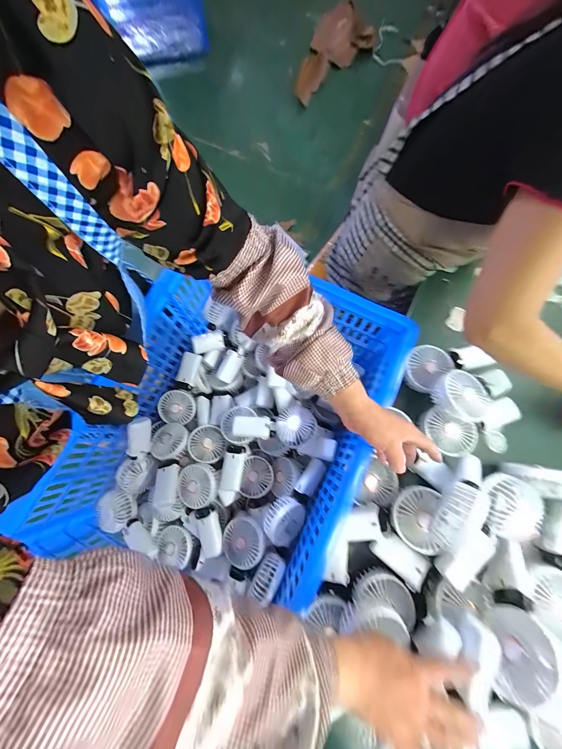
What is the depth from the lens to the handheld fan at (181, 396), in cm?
65.3
